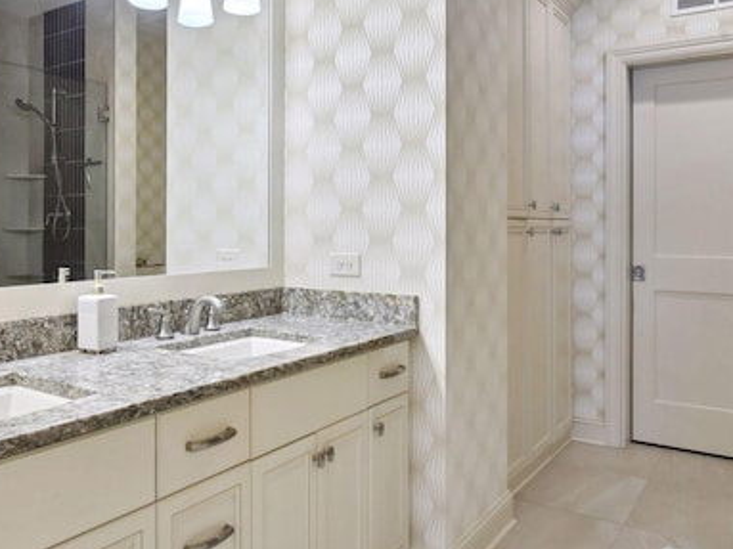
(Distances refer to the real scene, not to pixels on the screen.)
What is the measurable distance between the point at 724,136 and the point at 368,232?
2278 millimetres

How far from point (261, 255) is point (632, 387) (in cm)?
244

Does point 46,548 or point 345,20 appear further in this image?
point 345,20

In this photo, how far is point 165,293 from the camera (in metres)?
2.10

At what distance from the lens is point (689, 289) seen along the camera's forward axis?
12.5ft

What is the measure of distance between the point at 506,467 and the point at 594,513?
1.55 ft

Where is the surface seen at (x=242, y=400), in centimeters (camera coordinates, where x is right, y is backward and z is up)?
(-29, -156, -29)

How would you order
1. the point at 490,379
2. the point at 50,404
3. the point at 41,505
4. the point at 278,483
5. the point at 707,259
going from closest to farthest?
the point at 41,505, the point at 50,404, the point at 278,483, the point at 490,379, the point at 707,259

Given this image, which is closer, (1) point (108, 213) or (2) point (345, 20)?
(1) point (108, 213)

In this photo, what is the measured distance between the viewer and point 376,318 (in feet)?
7.83

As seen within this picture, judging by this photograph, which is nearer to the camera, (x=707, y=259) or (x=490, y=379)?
(x=490, y=379)

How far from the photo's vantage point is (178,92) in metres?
2.27

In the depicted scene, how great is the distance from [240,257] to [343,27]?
92 cm

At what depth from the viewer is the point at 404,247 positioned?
7.66 feet

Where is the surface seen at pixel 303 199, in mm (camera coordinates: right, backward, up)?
(-245, -2551, 286)

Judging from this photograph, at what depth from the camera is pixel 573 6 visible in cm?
378

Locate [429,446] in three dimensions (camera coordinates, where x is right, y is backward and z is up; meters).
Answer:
(0.20, -2.32, -0.57)

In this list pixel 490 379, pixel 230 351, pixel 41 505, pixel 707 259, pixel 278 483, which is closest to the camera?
pixel 41 505

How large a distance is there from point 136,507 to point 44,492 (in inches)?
8.6

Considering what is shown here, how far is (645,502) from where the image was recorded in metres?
3.16

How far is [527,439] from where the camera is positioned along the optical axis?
3293 millimetres

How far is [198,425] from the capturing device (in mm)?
1424

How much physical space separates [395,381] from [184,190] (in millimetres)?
965
